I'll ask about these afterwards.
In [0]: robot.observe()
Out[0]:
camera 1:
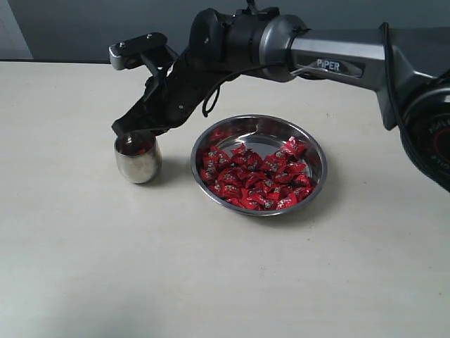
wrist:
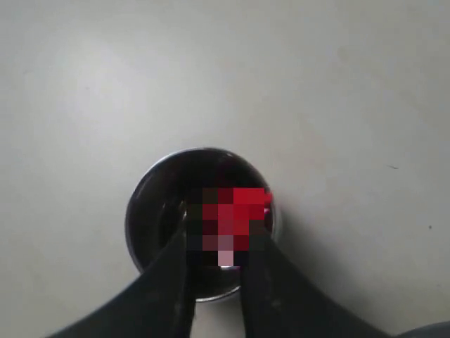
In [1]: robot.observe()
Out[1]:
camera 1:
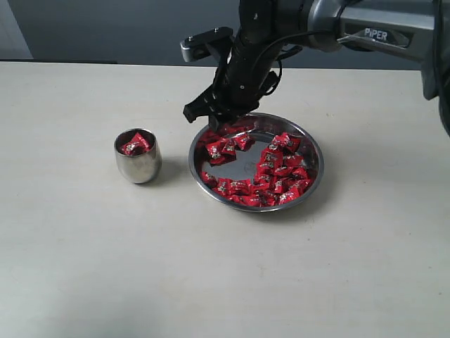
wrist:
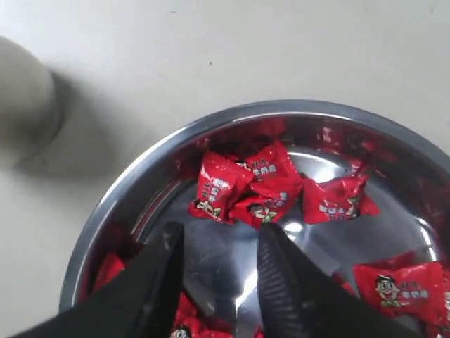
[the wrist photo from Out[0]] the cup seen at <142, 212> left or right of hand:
left
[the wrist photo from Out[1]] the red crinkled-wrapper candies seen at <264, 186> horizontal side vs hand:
right
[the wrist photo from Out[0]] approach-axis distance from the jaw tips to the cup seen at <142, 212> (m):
0.046
